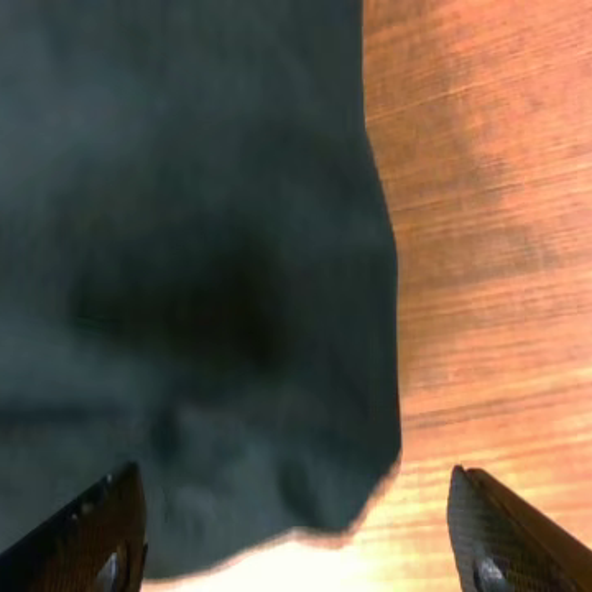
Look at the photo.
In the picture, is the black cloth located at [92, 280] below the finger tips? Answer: no
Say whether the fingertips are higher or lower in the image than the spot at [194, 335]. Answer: lower
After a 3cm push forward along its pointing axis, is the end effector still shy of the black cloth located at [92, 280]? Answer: yes
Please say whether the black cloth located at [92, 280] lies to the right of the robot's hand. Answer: no
